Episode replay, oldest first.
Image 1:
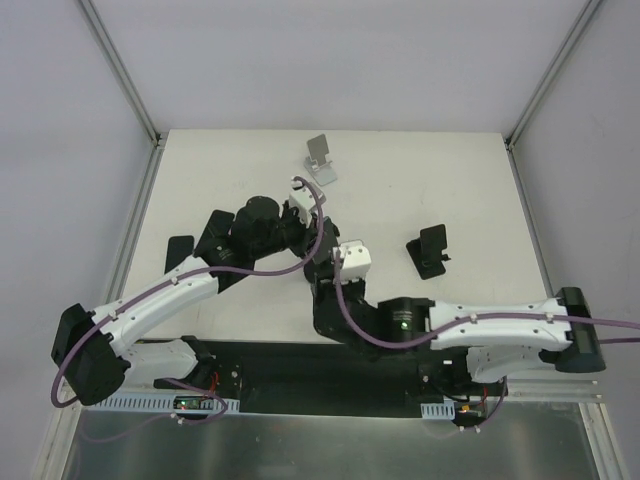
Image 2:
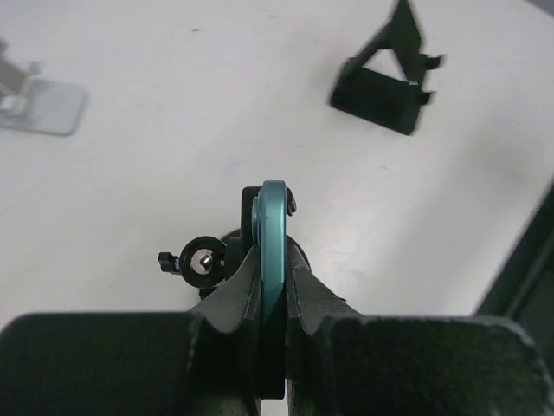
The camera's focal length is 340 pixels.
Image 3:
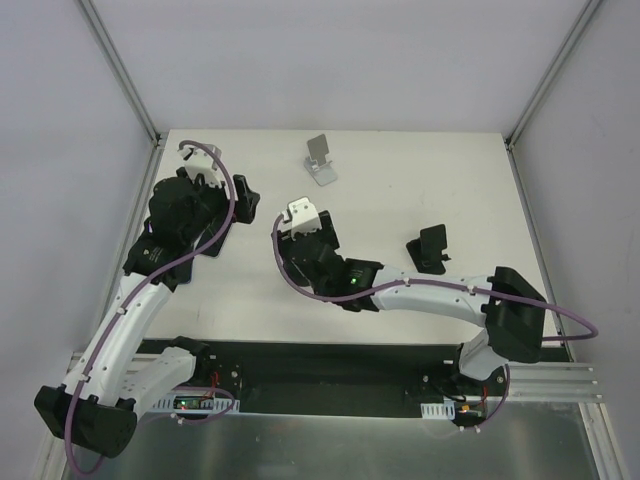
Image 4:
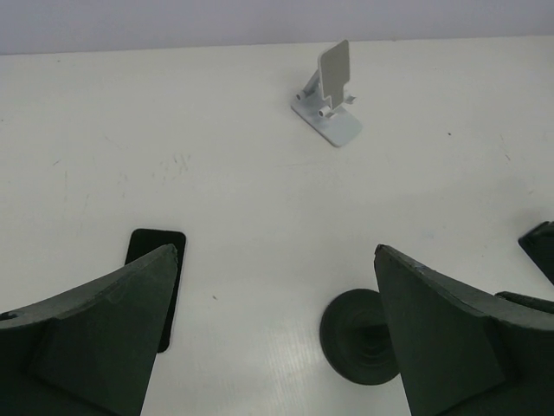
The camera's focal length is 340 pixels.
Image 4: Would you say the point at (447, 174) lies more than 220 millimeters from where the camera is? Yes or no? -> Yes
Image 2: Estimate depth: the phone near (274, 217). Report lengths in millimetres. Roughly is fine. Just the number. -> 107
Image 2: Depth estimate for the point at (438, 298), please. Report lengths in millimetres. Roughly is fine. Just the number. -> 347
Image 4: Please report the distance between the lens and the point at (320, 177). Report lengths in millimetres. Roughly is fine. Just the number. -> 504
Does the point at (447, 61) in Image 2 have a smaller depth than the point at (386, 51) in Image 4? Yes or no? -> Yes
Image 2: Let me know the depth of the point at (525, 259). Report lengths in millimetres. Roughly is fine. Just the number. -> 364
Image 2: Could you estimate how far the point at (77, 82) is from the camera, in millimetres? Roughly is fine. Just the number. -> 397
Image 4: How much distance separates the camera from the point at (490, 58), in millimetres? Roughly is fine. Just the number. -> 670
